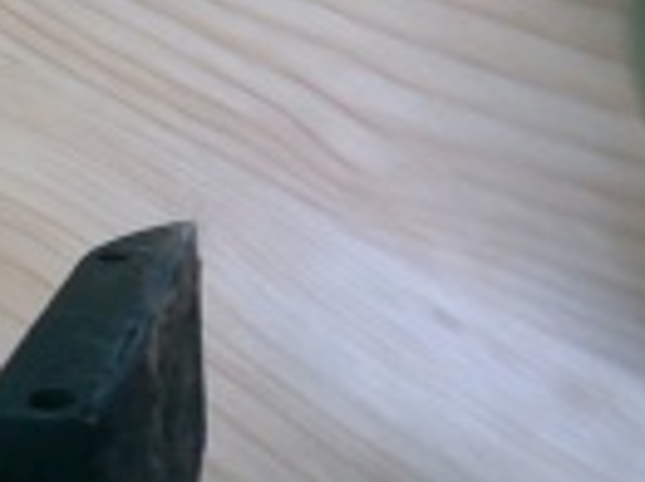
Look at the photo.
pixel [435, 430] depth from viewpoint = 5.6 in
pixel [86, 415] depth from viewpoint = 2.7 in
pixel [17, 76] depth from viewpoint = 7.4 in
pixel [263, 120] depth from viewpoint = 6.9 in
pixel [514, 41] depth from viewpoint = 7.1 in
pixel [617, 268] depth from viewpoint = 6.0 in
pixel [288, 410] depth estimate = 5.7 in
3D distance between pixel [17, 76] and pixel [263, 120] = 1.8 in
